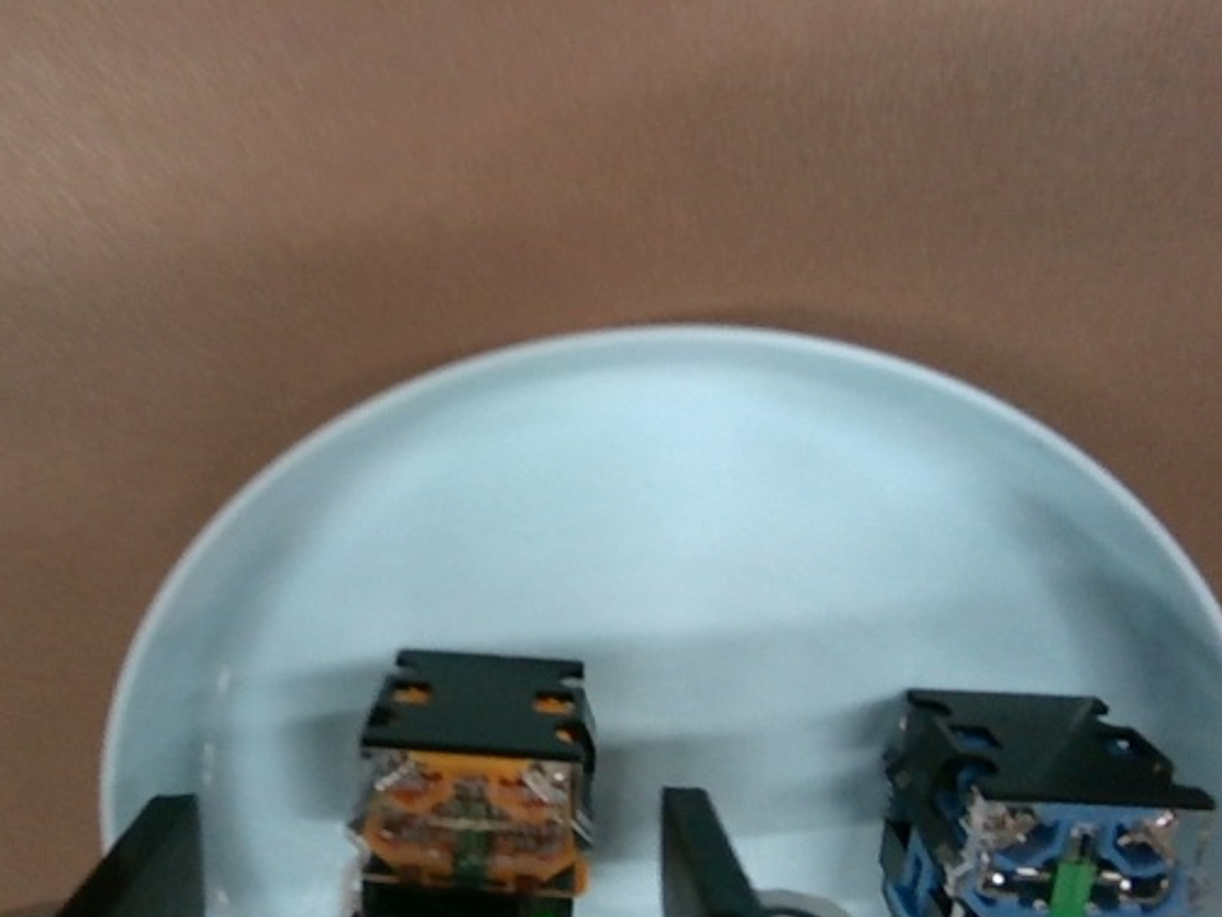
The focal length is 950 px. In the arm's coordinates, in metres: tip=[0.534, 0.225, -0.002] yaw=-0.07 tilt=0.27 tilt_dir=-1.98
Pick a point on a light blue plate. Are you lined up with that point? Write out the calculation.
Light blue plate: at (684, 508)
Spot straight below the gripper: (436, 826)
Offset right in the picture ≈ 0.040 m
Offset up in the picture ≈ 0.059 m
Picture right, in the arm's axes = (cos(yaw), sin(yaw)) = (cos(-0.07), sin(-0.07)) = (0.998, -0.070)
Picture up, in the arm's axes = (-sin(yaw), cos(yaw)) = (0.070, 0.998)
Move = offset right * picture right + offset up * picture up = 0.040 * (0.998, -0.070) + 0.059 * (0.070, 0.998) = (0.044, 0.056) m
Target = tip + move = (0.534, 0.225) + (0.044, 0.056) = (0.578, 0.281) m
Distance to move = sqrt(0.044^2 + 0.056^2) = 0.071 m
Lined up (within 0.02 m)? 0.071 >= 0.02, so no
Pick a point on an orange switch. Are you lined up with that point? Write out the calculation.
Orange switch: at (471, 813)
Spot straight below the gripper: (436, 826)
Offset right in the picture ≈ 0.010 m
Offset up in the picture ≈ 0.022 m
Picture right, in the arm's axes = (cos(yaw), sin(yaw)) = (cos(-0.07), sin(-0.07)) = (0.998, -0.070)
Picture up, in the arm's axes = (-sin(yaw), cos(yaw)) = (0.070, 0.998)
Move = offset right * picture right + offset up * picture up = 0.010 * (0.998, -0.070) + 0.022 * (0.070, 0.998) = (0.012, 0.021) m
Target = tip + move = (0.534, 0.225) + (0.012, 0.021) = (0.546, 0.246) m
Distance to move = sqrt(0.012^2 + 0.021^2) = 0.024 m
Lined up (within 0.02 m)? 0.024 >= 0.02, so no
